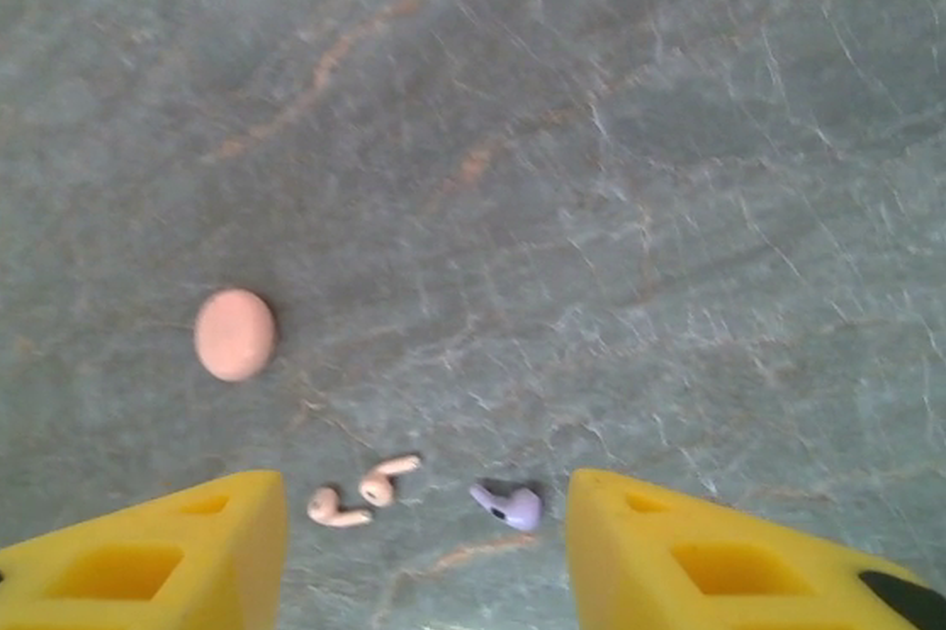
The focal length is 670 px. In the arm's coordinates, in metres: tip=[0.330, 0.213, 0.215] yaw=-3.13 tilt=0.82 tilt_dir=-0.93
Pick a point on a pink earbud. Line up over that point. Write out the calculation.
Pink earbud: pixel (325, 511)
Going straight down, the gripper lands at: (691, 415)
Offset right in the picture ≈ -0.170 m
Offset up in the picture ≈ -0.052 m
Picture right, in the arm's axes = (cos(yaw), sin(yaw)) = (cos(-3.13), sin(-3.13)) = (-1.000, -0.012)
Picture up, in the arm's axes = (-sin(yaw), cos(yaw)) = (0.012, -1.000)
Move = offset right × picture right + offset up × picture up = -0.170 × (-1.000, -0.012) + (-0.052) × (0.012, -1.000) = (0.169, 0.054) m
New position = tip + move = (0.330, 0.213) + (0.169, 0.054) = (0.499, 0.267) m
Distance to move = √(0.169² + 0.054²) = 0.177 m
Already lined up (within 0.02 m)? 0.177 ≥ 0.02, so no
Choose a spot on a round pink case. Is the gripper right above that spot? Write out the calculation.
Round pink case: pixel (233, 335)
Going straight down, the gripper lands at: (691, 415)
Offset right in the picture ≈ -0.224 m
Offset up in the picture ≈ 0.035 m
Picture right, in the arm's axes = (cos(yaw), sin(yaw)) = (cos(-3.13), sin(-3.13)) = (-1.000, -0.012)
Picture up, in the arm's axes = (-sin(yaw), cos(yaw)) = (0.012, -1.000)
Move = offset right × picture right + offset up × picture up = -0.224 × (-1.000, -0.012) + 0.035 × (0.012, -1.000) = (0.224, -0.032) m
New position = tip + move = (0.330, 0.213) + (0.224, -0.032) = (0.554, 0.181) m
Distance to move = √(0.224² + (-0.032)²) = 0.226 m
Lined up (within 0.02 m)? 0.226 ≥ 0.02, so no
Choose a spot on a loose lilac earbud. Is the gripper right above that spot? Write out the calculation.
Loose lilac earbud: pixel (506, 503)
Going straight down, the gripper lands at: (691, 415)
Offset right in the picture ≈ -0.076 m
Offset up in the picture ≈ -0.039 m
Picture right, in the arm's axes = (cos(yaw), sin(yaw)) = (cos(-3.13), sin(-3.13)) = (-1.000, -0.012)
Picture up, in the arm's axes = (-sin(yaw), cos(yaw)) = (0.012, -1.000)
Move = offset right × picture right + offset up × picture up = -0.076 × (-1.000, -0.012) + (-0.039) × (0.012, -1.000) = (0.076, 0.040) m
New position = tip + move = (0.330, 0.213) + (0.076, 0.040) = (0.406, 0.253) m
Distance to move = √(0.076² + 0.040²) = 0.086 m
Lined up (within 0.02 m)? 0.086 ≥ 0.02, so no
